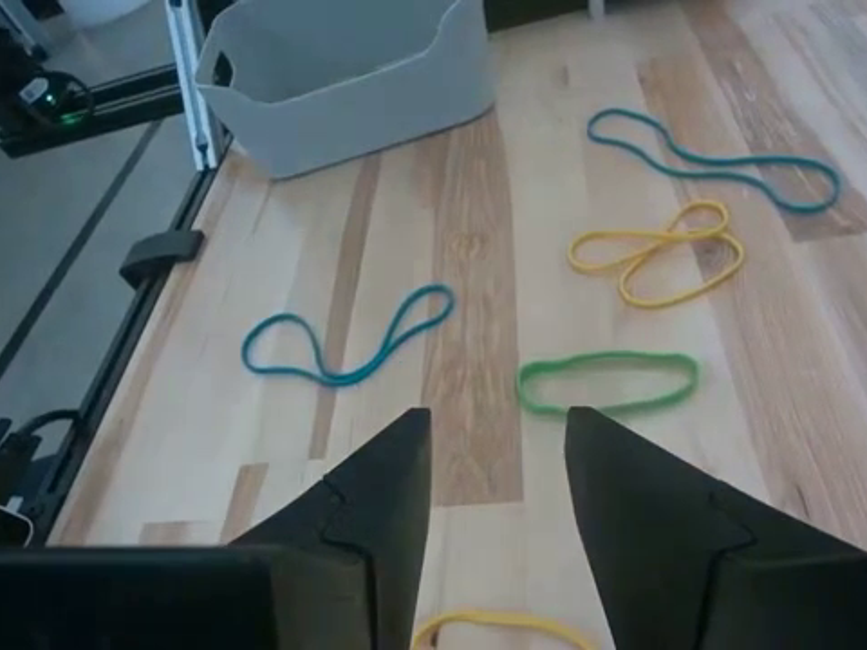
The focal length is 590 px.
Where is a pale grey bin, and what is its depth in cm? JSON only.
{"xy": [383, 91], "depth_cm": 36.7}
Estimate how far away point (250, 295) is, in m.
0.353
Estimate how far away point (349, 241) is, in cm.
36.0
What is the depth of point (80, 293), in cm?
197.2
